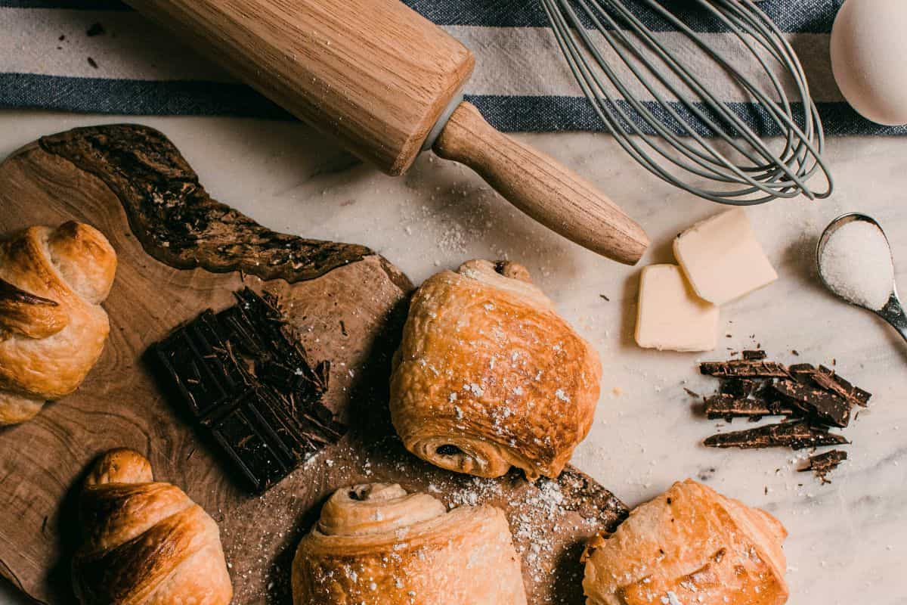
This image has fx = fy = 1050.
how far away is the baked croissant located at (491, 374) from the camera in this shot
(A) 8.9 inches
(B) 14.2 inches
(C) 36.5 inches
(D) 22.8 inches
B
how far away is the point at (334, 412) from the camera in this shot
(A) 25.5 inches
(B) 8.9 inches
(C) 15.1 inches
C
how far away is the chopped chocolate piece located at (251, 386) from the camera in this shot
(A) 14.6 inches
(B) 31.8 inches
A
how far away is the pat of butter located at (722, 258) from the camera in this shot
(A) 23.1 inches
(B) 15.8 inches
B
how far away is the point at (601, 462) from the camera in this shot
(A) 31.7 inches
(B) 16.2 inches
B
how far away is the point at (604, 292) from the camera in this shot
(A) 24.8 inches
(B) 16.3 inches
B
